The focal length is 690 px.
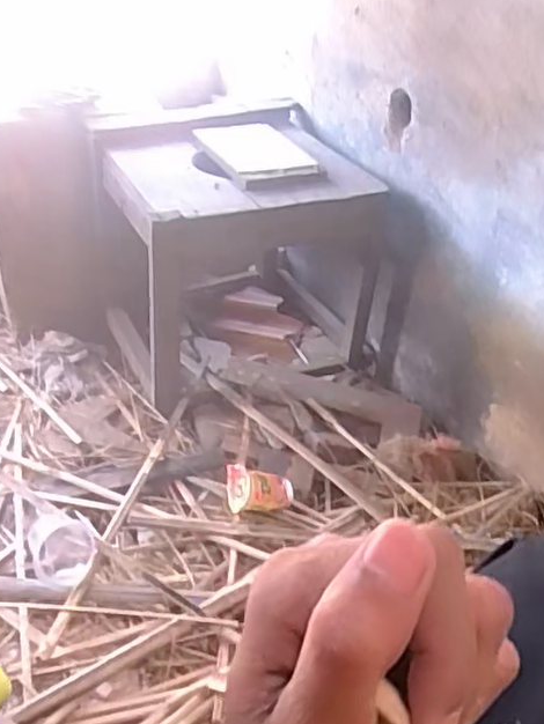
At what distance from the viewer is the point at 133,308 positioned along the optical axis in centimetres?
150.0

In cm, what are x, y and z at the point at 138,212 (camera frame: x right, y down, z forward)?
(-23.4, -26.3, 119.5)

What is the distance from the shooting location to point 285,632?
0.174 meters

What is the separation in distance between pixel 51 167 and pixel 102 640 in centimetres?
101.3

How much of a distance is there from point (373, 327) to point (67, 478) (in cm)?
68.7

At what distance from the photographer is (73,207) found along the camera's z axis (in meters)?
1.511

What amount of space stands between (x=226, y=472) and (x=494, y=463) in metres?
0.474

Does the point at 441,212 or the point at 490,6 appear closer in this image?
the point at 490,6

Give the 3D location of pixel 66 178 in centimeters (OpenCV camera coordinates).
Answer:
(-44.8, -40.1, 148.3)

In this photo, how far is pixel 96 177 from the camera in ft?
4.627

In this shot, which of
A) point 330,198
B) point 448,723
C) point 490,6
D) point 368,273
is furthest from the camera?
point 368,273

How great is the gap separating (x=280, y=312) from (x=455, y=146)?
24.95 inches

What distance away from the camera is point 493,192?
3.440ft

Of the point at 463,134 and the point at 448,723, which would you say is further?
the point at 463,134

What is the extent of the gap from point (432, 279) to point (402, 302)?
0.117 meters

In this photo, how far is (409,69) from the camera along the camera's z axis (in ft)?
3.736

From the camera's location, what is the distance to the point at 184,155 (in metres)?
1.320

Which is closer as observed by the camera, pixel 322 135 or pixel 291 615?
pixel 291 615

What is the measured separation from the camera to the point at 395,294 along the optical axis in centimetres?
135.6

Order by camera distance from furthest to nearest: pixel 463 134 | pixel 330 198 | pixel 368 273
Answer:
1. pixel 368 273
2. pixel 330 198
3. pixel 463 134

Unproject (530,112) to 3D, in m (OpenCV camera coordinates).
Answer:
(0.351, -0.339, 0.924)

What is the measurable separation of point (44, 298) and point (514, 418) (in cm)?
110.2

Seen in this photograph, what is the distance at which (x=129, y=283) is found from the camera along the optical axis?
1476mm
